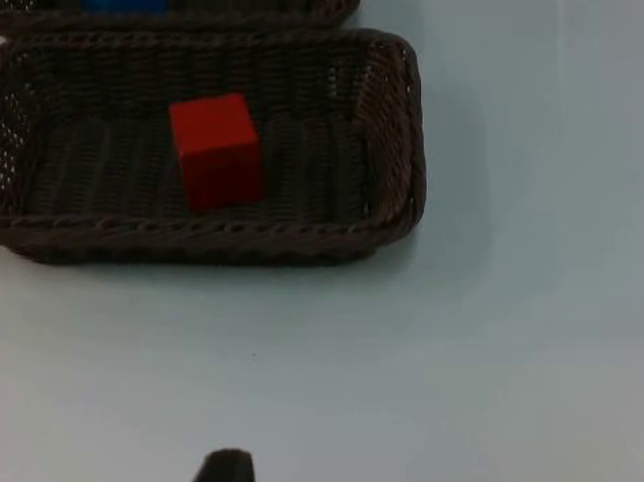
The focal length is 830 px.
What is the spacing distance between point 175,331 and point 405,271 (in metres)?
0.144

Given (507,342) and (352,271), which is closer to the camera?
(507,342)

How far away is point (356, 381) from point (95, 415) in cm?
14.3

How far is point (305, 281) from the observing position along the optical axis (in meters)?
0.506

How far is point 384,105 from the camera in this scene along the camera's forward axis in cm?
55.6

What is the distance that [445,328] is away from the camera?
1.570 ft

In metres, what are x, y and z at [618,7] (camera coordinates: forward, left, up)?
(0.696, -0.238, 0.188)

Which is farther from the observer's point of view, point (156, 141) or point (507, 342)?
point (156, 141)

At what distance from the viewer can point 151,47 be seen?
57.5 centimetres

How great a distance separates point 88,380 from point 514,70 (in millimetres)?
391

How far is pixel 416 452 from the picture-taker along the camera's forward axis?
425 mm

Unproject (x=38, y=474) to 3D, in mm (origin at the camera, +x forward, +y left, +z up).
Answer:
(422, 146, -121)

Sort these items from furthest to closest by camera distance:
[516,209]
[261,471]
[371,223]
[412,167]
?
[516,209] > [412,167] > [371,223] > [261,471]

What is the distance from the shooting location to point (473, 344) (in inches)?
18.52

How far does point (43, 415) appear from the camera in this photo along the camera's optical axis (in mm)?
446

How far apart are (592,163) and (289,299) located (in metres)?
0.230

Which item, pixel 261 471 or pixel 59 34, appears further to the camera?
pixel 59 34

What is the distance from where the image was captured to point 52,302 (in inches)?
19.75

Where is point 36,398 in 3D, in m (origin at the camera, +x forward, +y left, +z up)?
(0.455, 0.158, -0.087)

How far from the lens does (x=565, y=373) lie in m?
0.456

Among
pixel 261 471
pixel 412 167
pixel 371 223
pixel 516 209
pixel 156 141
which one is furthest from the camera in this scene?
pixel 156 141

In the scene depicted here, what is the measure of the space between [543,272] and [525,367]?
72mm

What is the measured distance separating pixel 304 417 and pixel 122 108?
0.925 ft
